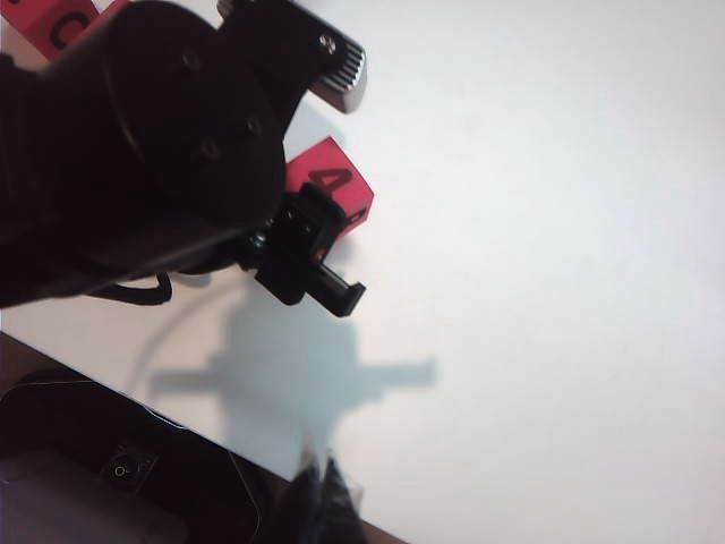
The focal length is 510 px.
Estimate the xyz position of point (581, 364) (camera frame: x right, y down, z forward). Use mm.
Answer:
(172, 76, 419)

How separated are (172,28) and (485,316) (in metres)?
0.33

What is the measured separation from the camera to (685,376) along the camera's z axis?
431 mm

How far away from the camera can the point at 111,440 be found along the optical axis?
3.041 feet

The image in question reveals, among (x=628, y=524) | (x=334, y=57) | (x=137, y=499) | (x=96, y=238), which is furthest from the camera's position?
(x=137, y=499)

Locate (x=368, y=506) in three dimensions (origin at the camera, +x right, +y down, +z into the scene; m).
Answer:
(0.000, 0.175, 0.383)

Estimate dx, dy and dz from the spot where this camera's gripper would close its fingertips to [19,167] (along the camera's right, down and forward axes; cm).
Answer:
(-7.0, -6.0, 2.1)

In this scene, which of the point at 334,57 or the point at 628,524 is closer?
the point at 334,57

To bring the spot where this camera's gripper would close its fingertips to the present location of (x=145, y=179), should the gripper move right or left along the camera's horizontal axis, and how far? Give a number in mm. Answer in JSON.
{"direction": "left", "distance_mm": 41}

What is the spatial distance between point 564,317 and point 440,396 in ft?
0.40

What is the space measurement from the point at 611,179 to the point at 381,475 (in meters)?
0.31

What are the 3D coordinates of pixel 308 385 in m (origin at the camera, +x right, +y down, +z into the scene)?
(-0.045, 0.087, 0.387)

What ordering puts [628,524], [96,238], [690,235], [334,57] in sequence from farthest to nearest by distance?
[690,235], [628,524], [334,57], [96,238]

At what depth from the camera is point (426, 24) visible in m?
0.43

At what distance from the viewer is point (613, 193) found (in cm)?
44.0

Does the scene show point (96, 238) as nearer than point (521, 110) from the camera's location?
Yes

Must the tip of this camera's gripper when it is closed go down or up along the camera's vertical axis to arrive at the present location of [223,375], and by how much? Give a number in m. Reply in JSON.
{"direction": "down", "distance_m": 0.040}

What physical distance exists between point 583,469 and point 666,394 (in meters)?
0.10

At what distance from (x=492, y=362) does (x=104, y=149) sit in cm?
34.8

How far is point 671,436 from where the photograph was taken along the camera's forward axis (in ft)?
1.39

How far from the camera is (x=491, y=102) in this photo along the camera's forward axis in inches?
17.07

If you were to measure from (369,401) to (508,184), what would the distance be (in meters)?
0.21

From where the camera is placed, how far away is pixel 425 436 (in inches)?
15.54

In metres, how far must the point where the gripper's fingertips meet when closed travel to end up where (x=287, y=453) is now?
0.30

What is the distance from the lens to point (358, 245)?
15.92 inches

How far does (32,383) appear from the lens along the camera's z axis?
0.92 metres

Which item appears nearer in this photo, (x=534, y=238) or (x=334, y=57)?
(x=334, y=57)
